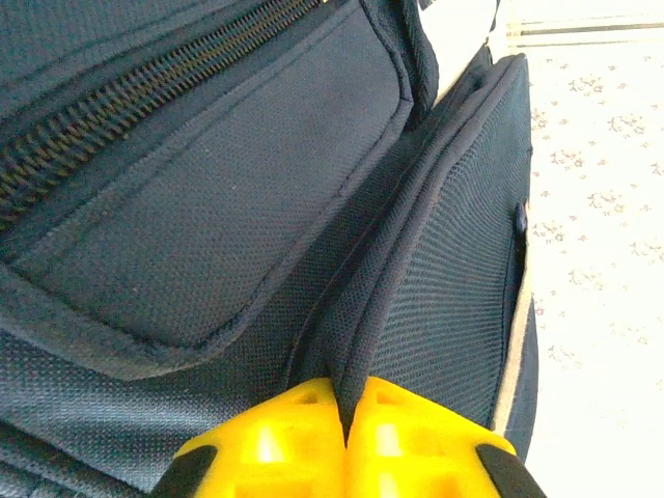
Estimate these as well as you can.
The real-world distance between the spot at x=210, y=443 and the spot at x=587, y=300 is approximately 65cm.
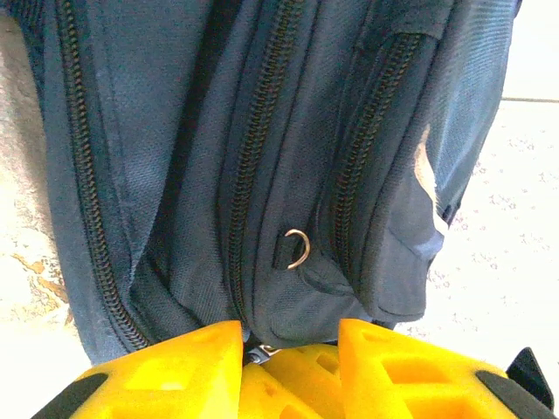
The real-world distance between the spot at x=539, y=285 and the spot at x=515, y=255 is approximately 6cm.
